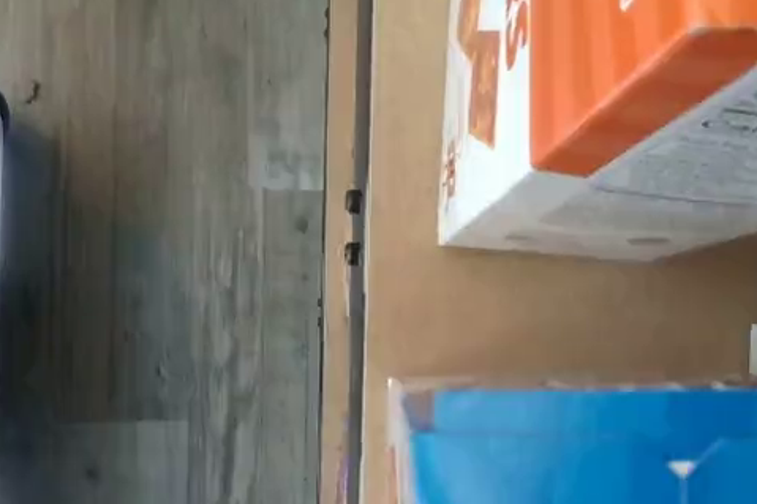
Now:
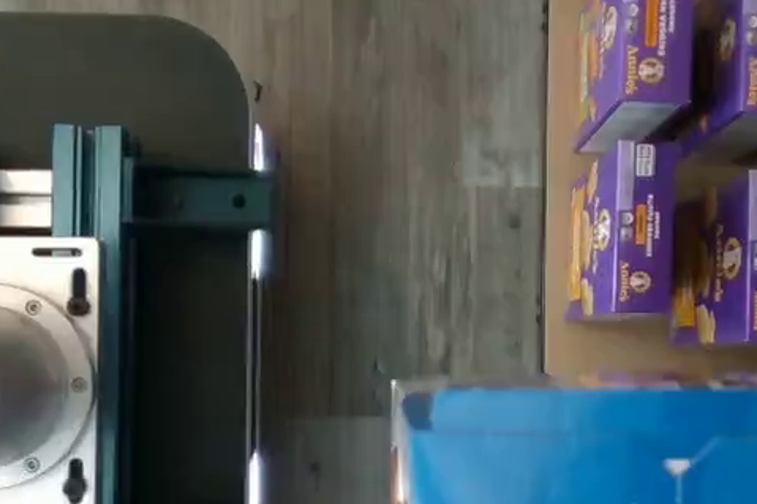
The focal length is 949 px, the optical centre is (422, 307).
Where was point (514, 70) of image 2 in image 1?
[302, 74]
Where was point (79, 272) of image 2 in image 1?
out of view
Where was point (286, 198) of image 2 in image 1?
[66, 199]
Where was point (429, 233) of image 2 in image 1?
[215, 234]
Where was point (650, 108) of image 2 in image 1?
hidden
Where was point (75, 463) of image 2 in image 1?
out of view
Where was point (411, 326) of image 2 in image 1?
[196, 328]
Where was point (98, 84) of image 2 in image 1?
out of view
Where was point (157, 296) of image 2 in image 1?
out of view
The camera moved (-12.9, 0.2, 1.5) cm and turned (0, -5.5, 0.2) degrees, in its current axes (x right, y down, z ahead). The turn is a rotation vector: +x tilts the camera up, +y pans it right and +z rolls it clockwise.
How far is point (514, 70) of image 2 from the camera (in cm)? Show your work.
In image 1: (302, 74)
Lens distortion: small
Corrected for the turn = (302, 74) rotated by (0, 5.5, -0.2) degrees = (393, 76)
Disparity in x = 393 - 514 = -121 px
Pixels from centre = 393 - 422 = -29 px
Depth = (focal length · move right - pixels from centre · move ahead) / disparity = (949 · (-12.9) - (-29) · 1.5) / (-121) = (-12242.1 - (-43.5)) / (-121) = -12198.6 / (-121) = 100.8 cm
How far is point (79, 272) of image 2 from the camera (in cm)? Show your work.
In image 1: out of view, so can't triangulate
Depth ≈ 59.6 cm
